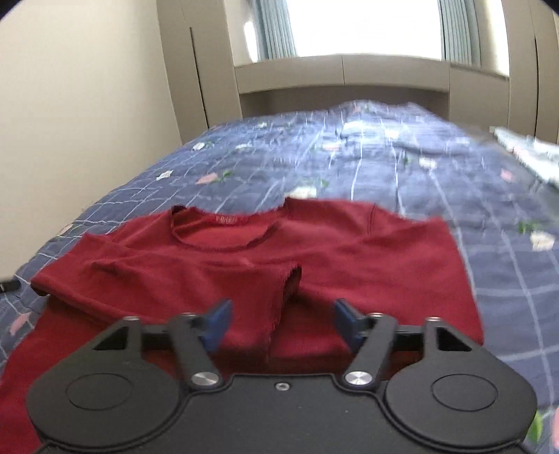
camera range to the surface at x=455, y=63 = 104.7 cm
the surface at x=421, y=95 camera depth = 133.6 cm
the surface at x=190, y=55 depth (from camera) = 140.3 cm
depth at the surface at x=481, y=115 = 116.0 cm
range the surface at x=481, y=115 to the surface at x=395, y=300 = 176.4 cm
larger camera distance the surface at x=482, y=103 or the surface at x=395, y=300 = the surface at x=482, y=103
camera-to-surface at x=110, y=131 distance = 118.0 cm
